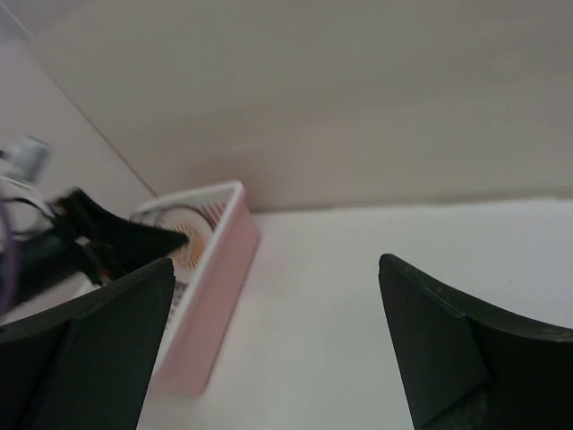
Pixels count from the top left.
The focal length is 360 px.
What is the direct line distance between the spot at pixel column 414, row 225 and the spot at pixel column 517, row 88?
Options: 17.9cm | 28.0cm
28.0cm
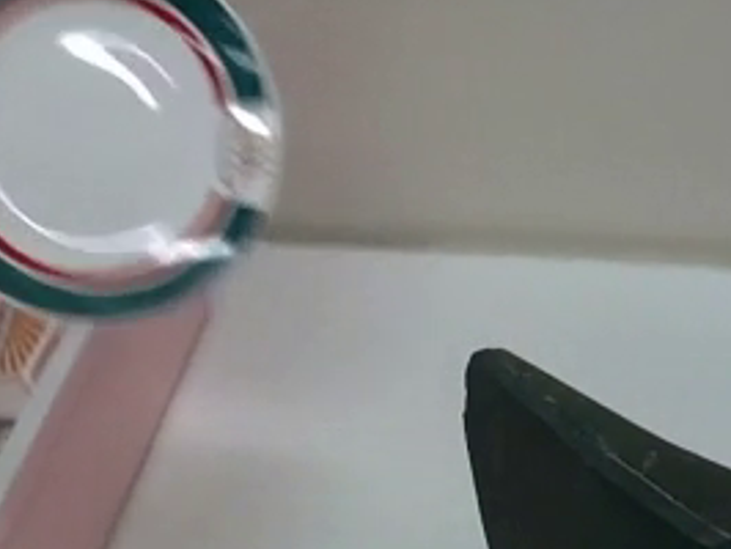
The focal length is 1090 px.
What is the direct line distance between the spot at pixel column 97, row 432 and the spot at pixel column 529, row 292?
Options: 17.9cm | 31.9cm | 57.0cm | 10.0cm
31.9cm
